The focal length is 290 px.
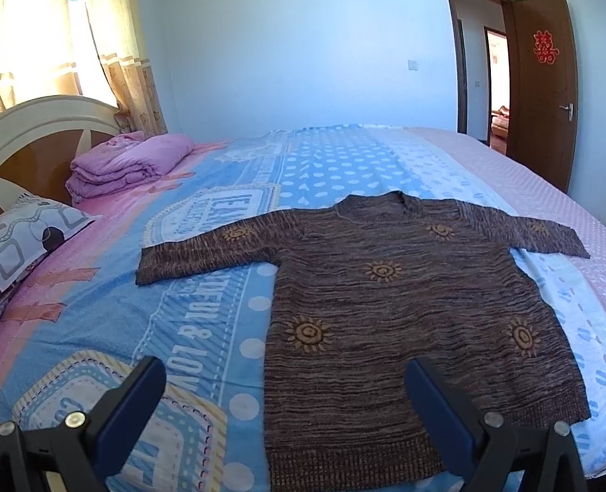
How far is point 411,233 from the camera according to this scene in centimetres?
48.0

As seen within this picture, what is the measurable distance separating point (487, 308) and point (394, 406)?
0.614 ft

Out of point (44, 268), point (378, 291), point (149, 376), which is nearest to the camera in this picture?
point (149, 376)

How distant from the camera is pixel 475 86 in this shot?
10.696 feet

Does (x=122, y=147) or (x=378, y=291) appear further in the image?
(x=122, y=147)

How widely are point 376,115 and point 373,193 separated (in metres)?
1.93

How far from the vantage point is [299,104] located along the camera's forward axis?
220.1 cm

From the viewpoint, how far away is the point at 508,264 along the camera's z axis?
0.37 m

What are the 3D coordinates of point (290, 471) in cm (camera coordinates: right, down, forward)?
(-0.7, 19.4, 19.2)

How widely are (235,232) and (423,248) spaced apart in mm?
341

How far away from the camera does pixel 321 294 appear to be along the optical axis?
0.38 meters

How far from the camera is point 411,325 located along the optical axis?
31.1cm

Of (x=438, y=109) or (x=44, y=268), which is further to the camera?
(x=438, y=109)

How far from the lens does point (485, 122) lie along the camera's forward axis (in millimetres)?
3551

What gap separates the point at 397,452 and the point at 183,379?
0.23 metres

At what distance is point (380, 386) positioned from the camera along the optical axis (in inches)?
9.92

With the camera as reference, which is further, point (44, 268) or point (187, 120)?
point (187, 120)

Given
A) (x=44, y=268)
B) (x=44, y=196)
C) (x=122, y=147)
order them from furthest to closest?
(x=122, y=147) → (x=44, y=196) → (x=44, y=268)

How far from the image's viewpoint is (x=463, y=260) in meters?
0.40

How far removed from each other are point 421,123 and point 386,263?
235.2 centimetres

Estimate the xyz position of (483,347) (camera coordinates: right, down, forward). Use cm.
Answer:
(20.8, 10.8, 26.4)

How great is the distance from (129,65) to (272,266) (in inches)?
67.93

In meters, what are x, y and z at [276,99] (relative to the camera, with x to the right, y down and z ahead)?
(-0.202, -1.234, 2.180)
